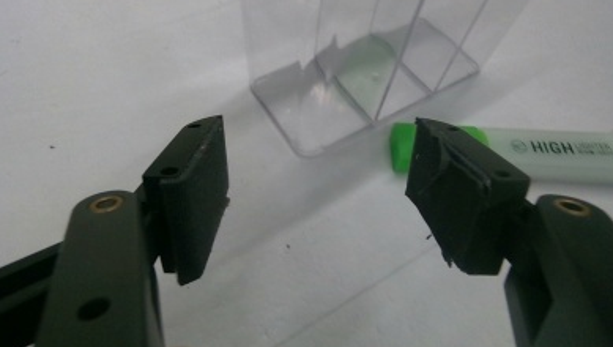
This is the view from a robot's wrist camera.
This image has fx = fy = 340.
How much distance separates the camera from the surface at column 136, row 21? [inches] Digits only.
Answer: 8.1
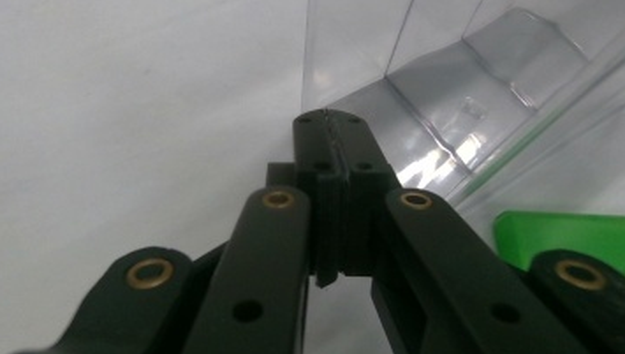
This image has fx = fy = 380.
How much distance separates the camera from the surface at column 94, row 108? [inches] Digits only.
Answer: 5.3
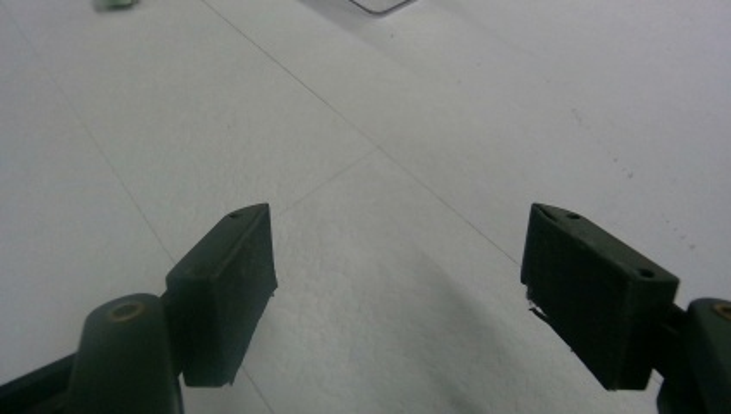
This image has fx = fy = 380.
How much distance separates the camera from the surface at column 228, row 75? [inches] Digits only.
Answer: 7.5
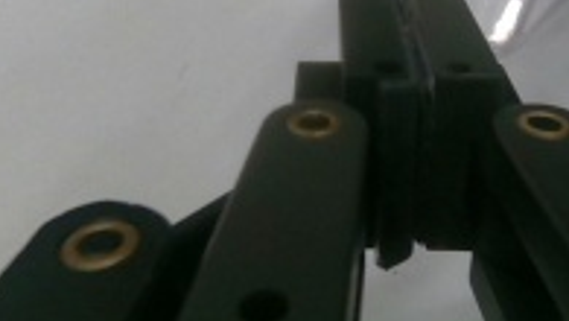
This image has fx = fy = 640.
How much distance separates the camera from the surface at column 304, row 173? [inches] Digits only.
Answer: 2.8
